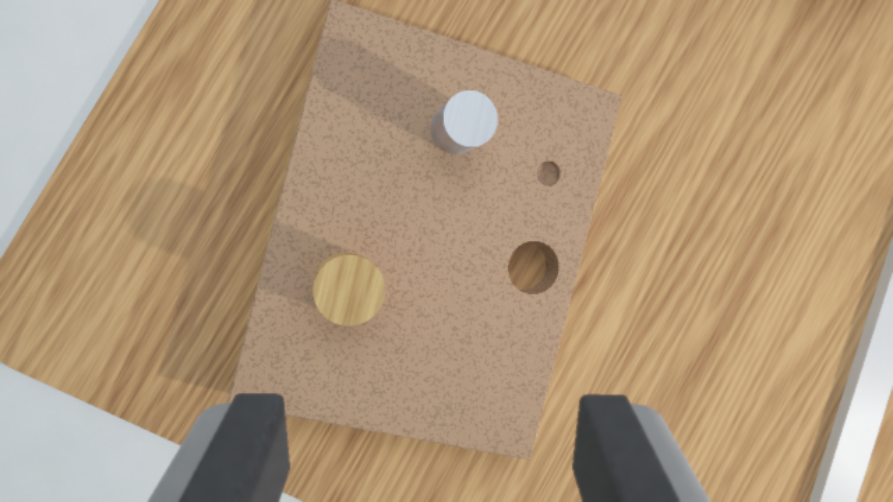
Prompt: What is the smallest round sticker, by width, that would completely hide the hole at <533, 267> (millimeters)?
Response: 16 millimetres

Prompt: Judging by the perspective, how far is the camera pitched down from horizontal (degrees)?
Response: 78 degrees

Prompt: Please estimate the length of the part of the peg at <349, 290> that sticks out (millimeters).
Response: 16 millimetres

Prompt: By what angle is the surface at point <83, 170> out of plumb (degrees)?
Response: 90 degrees

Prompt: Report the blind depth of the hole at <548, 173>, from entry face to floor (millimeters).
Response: 3 millimetres

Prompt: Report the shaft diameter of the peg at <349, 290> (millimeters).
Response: 18 millimetres

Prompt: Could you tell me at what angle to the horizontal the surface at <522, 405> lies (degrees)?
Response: 0 degrees

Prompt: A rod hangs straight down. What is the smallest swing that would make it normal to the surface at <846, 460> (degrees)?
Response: 0 degrees

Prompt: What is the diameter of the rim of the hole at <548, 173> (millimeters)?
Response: 8 millimetres

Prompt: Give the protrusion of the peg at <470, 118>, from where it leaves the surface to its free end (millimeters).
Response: 19 millimetres

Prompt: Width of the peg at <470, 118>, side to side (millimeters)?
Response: 15 millimetres

